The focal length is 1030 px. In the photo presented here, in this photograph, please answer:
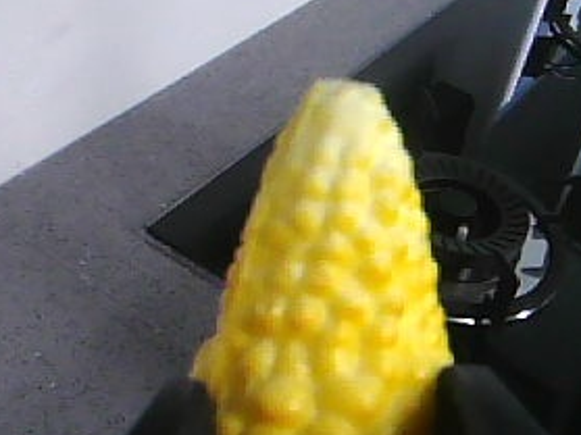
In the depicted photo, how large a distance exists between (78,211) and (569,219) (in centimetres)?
34.9

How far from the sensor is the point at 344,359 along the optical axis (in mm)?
108

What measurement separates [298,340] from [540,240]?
23.70 inches

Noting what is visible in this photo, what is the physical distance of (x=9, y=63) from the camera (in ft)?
2.059

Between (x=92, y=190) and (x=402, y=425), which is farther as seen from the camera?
(x=92, y=190)

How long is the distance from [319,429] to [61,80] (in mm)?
602

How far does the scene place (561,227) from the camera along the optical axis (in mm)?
713

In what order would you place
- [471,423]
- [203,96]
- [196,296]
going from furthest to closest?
[203,96], [196,296], [471,423]

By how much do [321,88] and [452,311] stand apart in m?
0.514

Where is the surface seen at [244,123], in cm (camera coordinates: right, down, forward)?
(-3.4, -7.1, 76.9)

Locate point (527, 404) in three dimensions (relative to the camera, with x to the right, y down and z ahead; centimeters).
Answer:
(13.7, 10.8, 59.0)

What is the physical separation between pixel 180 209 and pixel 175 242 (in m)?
0.032

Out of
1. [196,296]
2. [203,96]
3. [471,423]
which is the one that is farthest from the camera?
[203,96]

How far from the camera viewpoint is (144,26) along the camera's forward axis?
72.8 cm

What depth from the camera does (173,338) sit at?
596 millimetres

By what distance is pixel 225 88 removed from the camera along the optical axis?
2.618 feet

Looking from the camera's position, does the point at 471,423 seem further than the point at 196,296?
No

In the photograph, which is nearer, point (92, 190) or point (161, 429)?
point (161, 429)

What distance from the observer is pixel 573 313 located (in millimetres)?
659

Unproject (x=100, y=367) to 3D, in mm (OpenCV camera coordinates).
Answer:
(-104, 83, 572)

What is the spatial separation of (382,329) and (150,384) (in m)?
0.474

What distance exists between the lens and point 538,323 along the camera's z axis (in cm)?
64.3

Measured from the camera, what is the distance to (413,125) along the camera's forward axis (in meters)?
0.803
